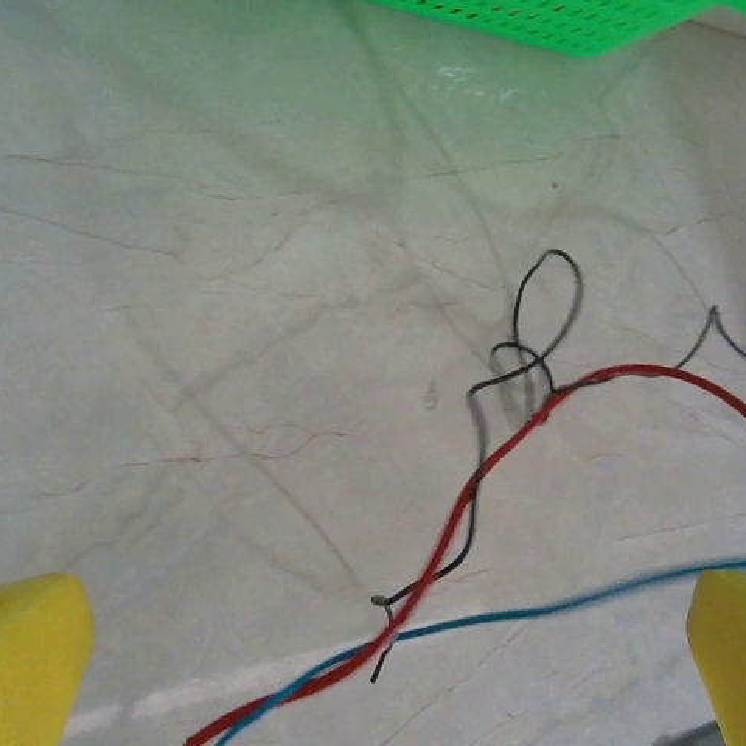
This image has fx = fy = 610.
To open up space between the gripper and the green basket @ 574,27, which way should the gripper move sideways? left
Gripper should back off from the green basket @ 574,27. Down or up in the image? down
